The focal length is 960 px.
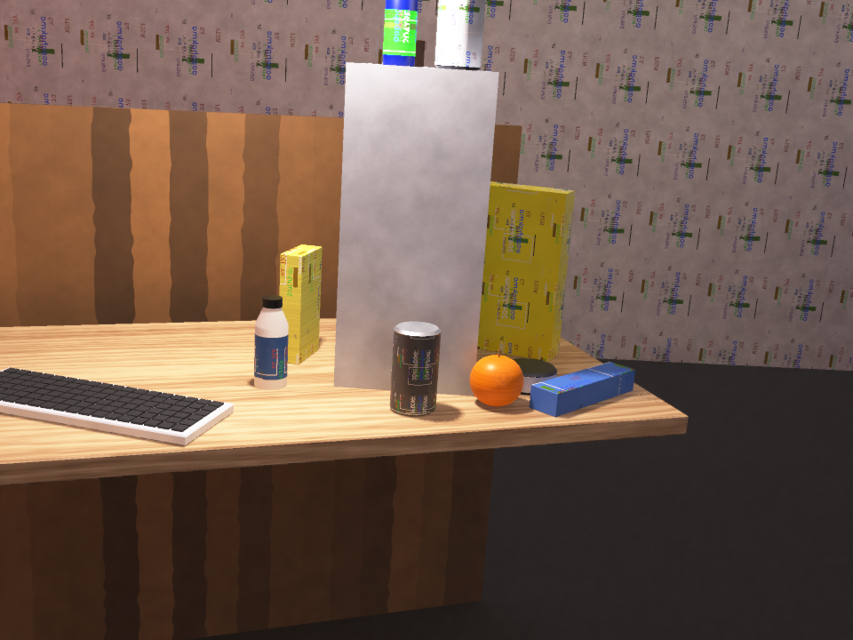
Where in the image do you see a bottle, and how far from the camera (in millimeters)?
(271, 345), 1391 millimeters

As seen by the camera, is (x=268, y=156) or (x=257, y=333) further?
(x=268, y=156)

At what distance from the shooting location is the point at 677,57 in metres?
3.892

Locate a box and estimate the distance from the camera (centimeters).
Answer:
(581, 388), 140.2 centimeters

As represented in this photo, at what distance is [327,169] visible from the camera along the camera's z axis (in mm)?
1849

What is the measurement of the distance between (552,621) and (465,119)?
1.293 meters

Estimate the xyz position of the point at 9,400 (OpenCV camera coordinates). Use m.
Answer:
(-0.547, 0.105, 1.257)

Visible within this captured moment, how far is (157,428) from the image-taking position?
1.201 meters

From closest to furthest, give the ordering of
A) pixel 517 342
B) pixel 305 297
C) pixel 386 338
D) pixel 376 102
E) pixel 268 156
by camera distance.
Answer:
1. pixel 376 102
2. pixel 386 338
3. pixel 305 297
4. pixel 517 342
5. pixel 268 156

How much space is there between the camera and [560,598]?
7.429ft

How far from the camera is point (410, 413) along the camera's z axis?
4.373 ft

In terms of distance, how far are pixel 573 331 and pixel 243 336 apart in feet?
8.821

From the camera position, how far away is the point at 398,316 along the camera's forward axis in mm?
1409

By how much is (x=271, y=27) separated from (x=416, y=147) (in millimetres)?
2693

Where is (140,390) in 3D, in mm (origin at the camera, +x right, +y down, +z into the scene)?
(-394, 97, 1322)

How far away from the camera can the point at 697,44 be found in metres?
3.882

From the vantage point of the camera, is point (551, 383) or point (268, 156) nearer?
point (551, 383)

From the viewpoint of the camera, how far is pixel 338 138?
184.0 cm

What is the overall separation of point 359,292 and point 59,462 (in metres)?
0.478
